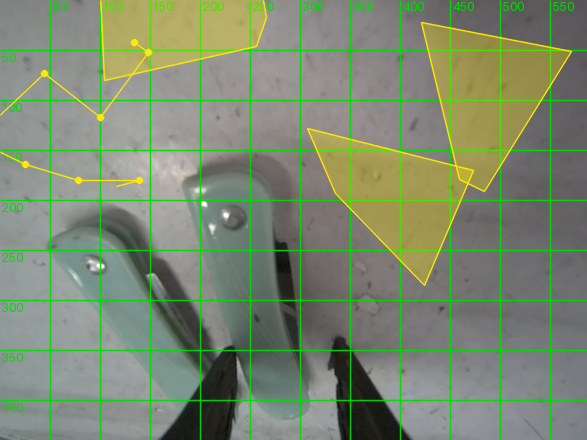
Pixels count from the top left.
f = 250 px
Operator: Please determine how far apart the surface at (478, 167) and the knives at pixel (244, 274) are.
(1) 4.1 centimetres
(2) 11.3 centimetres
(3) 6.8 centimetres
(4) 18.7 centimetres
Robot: (3) 6.8 centimetres
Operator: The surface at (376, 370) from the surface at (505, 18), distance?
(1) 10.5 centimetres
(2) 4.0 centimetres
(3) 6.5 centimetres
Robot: (1) 10.5 centimetres
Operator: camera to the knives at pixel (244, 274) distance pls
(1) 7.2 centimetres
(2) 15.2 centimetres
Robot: (1) 7.2 centimetres
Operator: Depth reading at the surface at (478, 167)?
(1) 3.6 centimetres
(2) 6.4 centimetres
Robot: (2) 6.4 centimetres
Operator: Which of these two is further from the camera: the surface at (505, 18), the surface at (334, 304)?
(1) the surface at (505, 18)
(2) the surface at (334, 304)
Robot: (2) the surface at (334, 304)
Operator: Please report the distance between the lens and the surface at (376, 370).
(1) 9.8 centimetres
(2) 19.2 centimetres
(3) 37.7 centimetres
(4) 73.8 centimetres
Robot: (1) 9.8 centimetres
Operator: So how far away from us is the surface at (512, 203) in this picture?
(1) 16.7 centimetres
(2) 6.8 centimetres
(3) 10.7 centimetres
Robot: (2) 6.8 centimetres
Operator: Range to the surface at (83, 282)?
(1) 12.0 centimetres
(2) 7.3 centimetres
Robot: (2) 7.3 centimetres
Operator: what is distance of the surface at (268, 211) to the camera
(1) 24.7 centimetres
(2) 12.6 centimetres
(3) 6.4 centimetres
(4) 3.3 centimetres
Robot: (3) 6.4 centimetres
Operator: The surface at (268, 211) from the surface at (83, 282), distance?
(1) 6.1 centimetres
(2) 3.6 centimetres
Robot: (1) 6.1 centimetres
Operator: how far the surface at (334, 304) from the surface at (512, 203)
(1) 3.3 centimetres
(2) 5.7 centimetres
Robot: (2) 5.7 centimetres
